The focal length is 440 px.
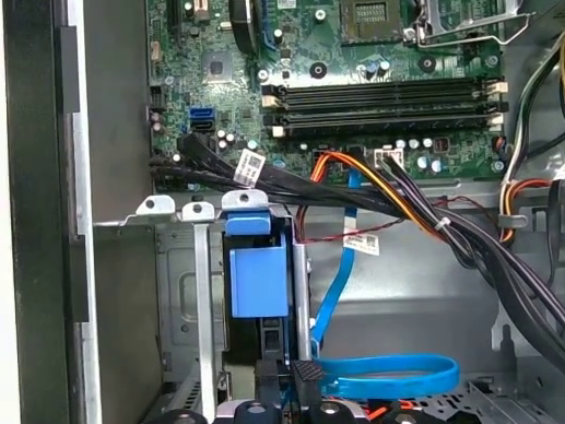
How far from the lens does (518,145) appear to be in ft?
0.976

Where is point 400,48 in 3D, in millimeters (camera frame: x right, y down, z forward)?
(82, -114, 306)

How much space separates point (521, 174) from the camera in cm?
30.9

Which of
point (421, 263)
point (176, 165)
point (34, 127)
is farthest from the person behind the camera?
point (421, 263)

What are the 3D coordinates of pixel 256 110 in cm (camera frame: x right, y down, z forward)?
(-1.9, -7.1, 30.5)

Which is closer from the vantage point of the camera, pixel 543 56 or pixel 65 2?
pixel 65 2

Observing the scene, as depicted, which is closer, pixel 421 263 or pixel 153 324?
pixel 153 324

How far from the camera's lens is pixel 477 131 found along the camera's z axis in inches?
12.03

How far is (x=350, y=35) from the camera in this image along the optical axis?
306 mm

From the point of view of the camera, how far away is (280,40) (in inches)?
11.86

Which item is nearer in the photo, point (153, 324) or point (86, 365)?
point (86, 365)

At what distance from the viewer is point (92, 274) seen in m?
0.154

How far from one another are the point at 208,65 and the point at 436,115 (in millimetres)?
161

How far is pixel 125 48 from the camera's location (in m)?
0.248

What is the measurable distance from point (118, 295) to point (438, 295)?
223mm

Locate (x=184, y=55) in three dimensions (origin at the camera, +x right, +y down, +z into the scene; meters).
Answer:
(-0.070, -0.111, 0.304)

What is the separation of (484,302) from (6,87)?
31.9cm

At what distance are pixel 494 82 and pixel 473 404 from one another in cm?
21.2

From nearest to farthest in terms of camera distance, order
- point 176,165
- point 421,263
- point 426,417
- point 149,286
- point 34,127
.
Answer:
point 426,417
point 34,127
point 176,165
point 149,286
point 421,263

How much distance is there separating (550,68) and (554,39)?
29mm

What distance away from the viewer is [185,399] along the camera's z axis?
0.916 feet

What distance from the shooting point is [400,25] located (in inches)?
12.04

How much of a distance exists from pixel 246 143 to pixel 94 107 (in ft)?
0.471
